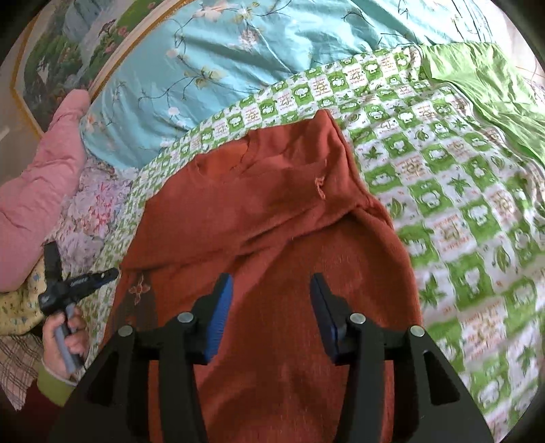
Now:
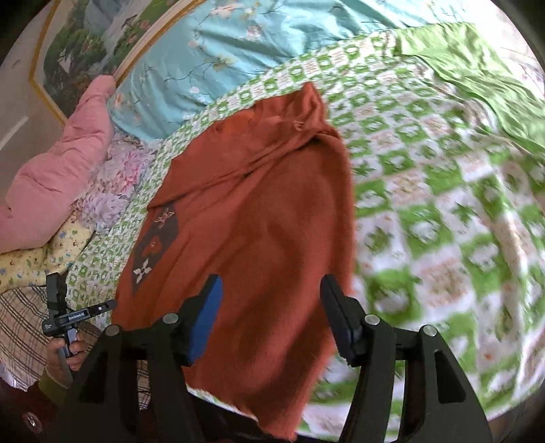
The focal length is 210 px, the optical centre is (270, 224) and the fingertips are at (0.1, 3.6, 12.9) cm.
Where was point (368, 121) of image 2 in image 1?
[420, 188]
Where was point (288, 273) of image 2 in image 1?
out of view
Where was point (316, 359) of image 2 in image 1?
out of view
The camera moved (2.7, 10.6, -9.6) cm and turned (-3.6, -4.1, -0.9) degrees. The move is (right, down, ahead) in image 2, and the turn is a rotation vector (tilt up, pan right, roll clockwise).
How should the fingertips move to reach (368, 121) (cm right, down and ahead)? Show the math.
In image 1: (420, 188)
Lens distortion: too large to triangulate
Estimated depth: about 25.7 cm
Right of the camera: about 14.4 cm
Down from the camera: about -15.1 cm
Offset = (right, down, depth) - fingertips = (14.4, -15.1, 25.7) - (0.1, 3.6, 12.9) = (14.3, -18.7, 12.8) cm
Between the fingers? no
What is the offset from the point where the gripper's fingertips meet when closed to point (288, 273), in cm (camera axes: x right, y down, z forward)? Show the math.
In image 1: out of view, so can't triangulate
Estimated depth: about 17.0 cm
Right of the camera = (x - centre x) * depth / focal length = (288 - 270) * 17.0 / 210 = 1.5 cm
Down from the camera = (y - centre y) * depth / focal length = (273 - 224) * 17.0 / 210 = 4.0 cm
Offset = (right, down, depth) - fingertips = (1.5, 4.0, 17.0) - (0.1, 3.6, 12.9) = (1.4, 0.4, 4.1) cm
Between the fingers? no
